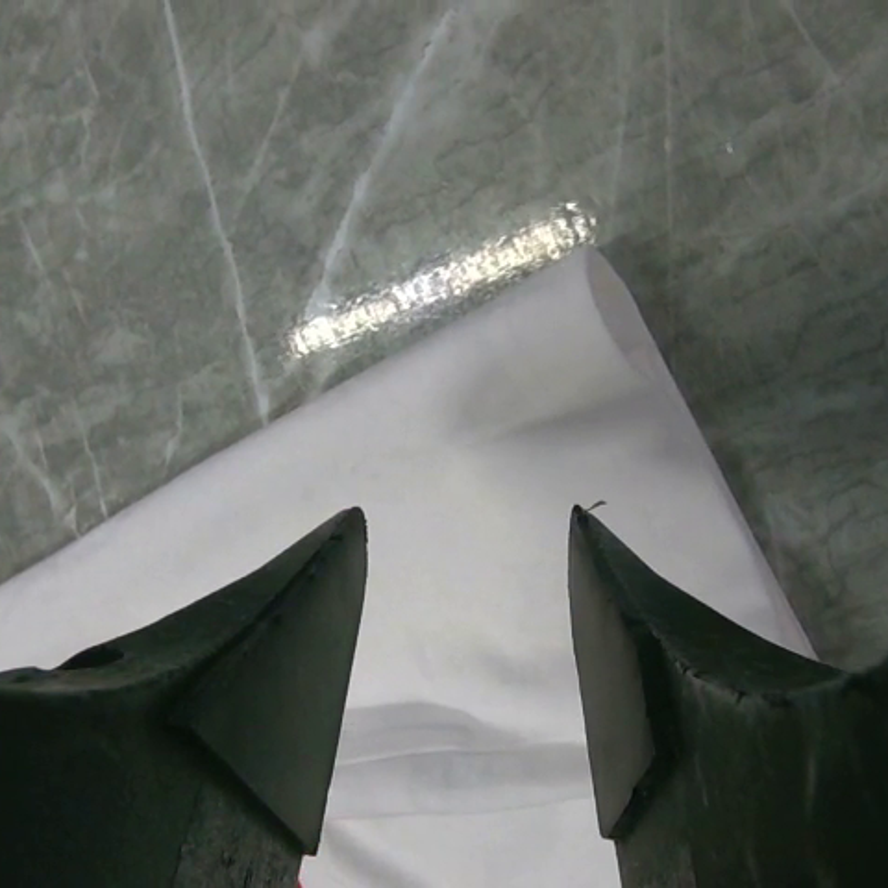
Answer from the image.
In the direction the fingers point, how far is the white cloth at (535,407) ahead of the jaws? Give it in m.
0.035 m.
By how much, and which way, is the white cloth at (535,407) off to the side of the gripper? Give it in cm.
Right: 1.6 cm.
